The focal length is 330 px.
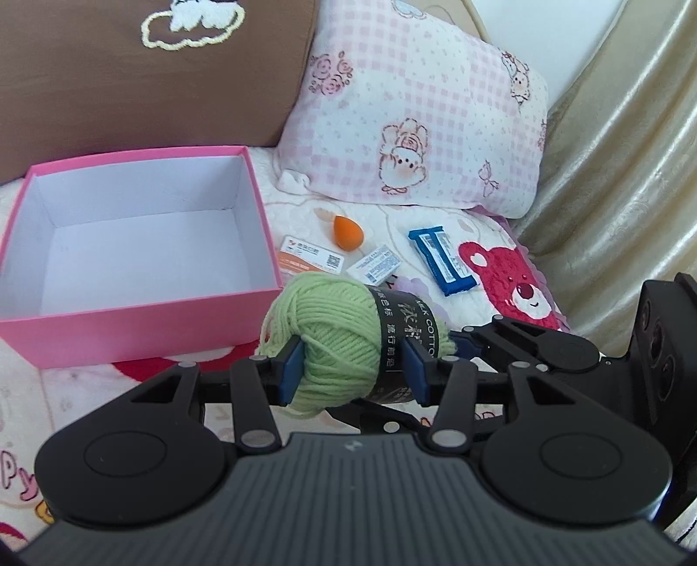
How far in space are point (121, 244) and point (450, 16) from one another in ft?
2.38

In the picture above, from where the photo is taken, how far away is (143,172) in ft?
1.05

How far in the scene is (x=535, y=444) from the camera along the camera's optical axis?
0.05m

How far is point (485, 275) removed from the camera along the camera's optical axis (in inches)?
21.86

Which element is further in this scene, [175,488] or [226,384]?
[226,384]

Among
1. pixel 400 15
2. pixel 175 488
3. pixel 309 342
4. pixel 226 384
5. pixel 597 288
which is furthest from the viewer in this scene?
pixel 597 288

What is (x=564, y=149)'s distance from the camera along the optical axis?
0.78 m

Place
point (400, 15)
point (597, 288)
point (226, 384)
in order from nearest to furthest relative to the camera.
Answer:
point (226, 384) < point (400, 15) < point (597, 288)

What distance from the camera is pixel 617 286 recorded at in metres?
0.64

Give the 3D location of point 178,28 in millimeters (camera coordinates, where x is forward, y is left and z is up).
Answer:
(316, 247, 345)

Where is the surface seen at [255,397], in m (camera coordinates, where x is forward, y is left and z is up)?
(0.078, 0.025, -0.033)

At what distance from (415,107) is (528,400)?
1.811ft

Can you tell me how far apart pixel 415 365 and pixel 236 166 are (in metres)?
0.35

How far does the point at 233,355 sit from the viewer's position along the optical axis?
1.071 ft

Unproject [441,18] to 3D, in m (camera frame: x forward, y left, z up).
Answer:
(0.503, -0.185, 0.520)

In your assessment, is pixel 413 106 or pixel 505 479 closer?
pixel 505 479

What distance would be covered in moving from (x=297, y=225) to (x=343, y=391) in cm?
35.4

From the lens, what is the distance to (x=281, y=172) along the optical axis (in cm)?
50.6

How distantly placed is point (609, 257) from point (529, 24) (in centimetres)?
67.0

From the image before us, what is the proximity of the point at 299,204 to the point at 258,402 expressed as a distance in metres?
0.44

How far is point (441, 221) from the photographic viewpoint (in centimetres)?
60.2

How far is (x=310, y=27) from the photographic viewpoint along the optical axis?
0.41 meters

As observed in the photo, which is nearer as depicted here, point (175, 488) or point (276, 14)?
point (175, 488)
